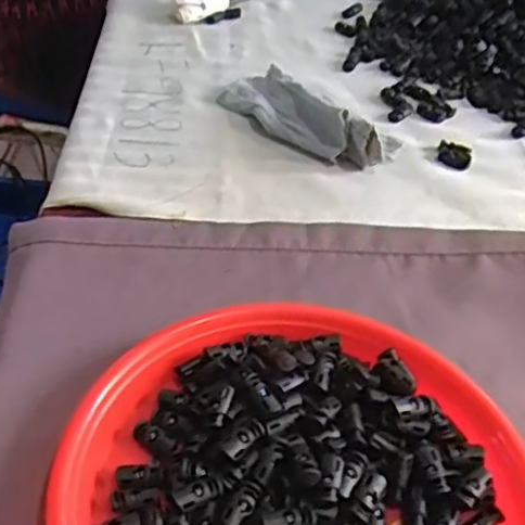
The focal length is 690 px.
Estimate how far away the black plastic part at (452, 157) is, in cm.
60.7
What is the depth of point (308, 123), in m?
0.62
